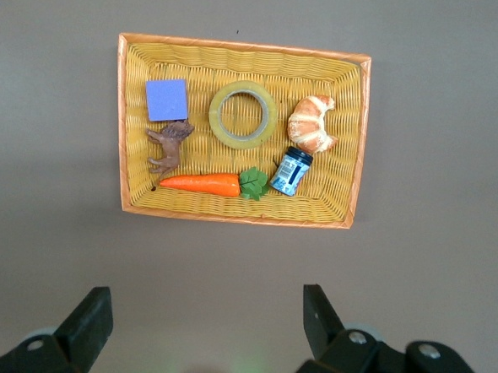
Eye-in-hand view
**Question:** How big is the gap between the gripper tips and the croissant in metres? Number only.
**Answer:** 0.417

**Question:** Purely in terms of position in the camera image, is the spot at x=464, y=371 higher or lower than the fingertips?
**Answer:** lower

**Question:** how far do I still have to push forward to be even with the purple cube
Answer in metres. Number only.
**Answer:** 0.356

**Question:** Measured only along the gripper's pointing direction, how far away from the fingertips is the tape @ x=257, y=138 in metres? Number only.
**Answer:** 0.394

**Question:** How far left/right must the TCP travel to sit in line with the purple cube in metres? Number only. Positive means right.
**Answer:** -0.083

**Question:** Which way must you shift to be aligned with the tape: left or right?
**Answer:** right

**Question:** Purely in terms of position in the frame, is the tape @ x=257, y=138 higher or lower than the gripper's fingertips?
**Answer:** higher

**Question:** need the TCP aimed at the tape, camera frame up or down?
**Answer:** up

